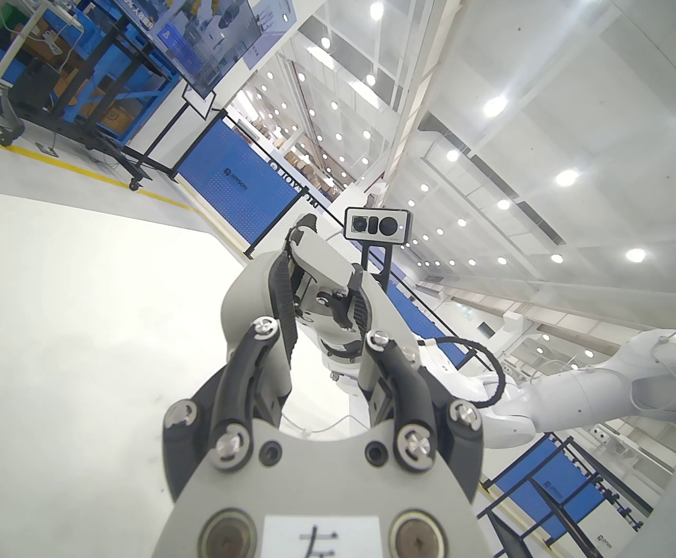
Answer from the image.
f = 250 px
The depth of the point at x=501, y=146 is 3.82 m.
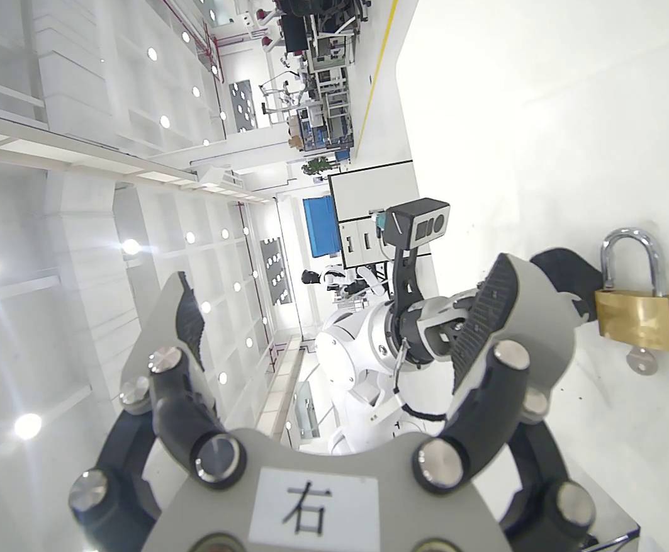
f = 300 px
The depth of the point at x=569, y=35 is 0.21 m.
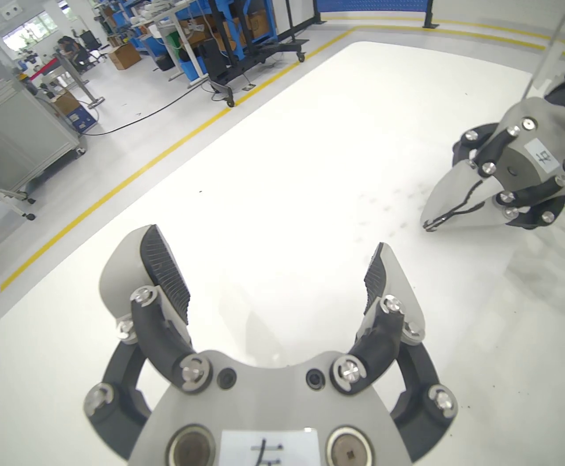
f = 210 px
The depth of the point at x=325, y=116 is 0.37 m.
